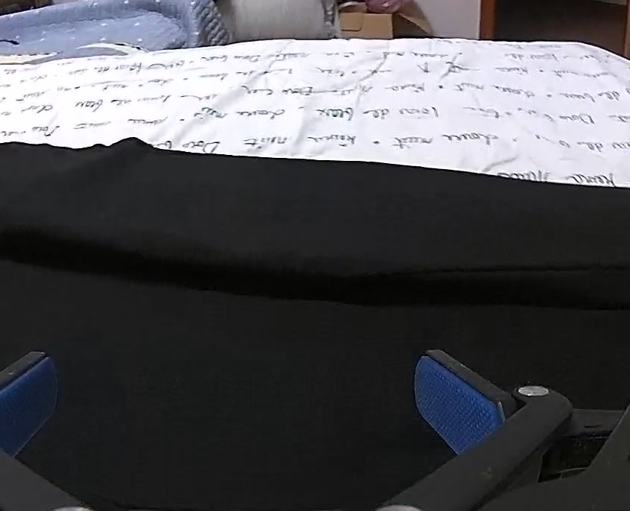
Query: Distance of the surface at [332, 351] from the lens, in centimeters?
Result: 27.8 centimeters
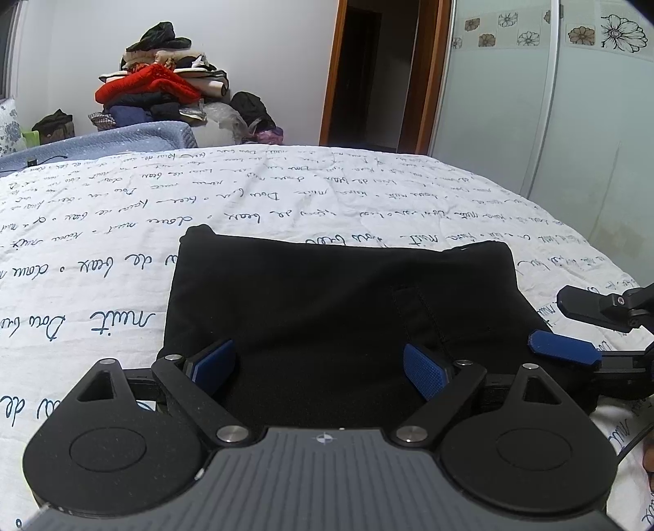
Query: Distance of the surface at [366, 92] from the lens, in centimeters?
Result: 323.4 centimeters
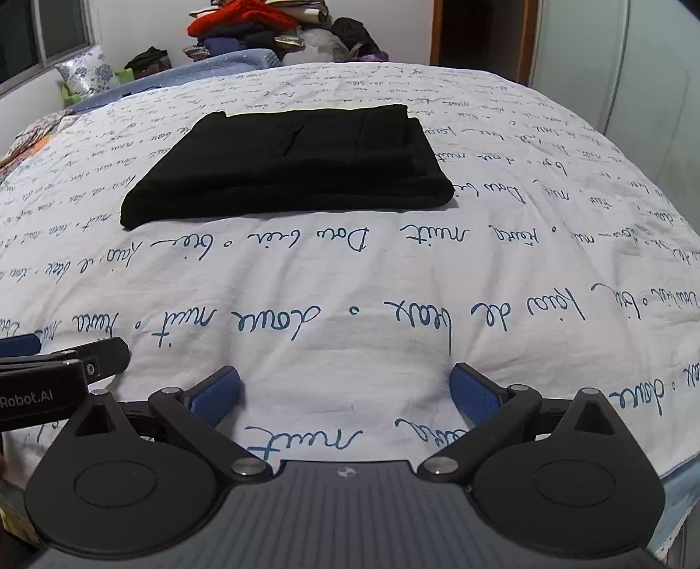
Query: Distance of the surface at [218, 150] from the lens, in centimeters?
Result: 26.9 centimeters
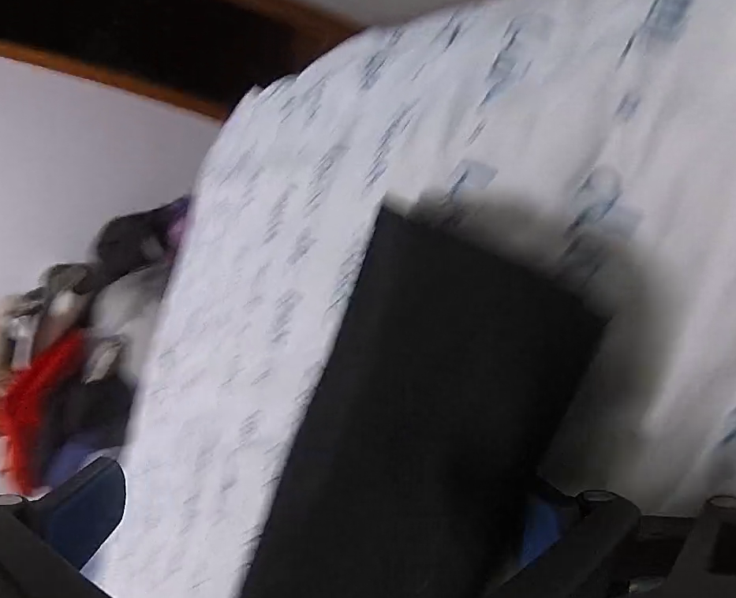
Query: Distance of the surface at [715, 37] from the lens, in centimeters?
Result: 11.4 centimeters
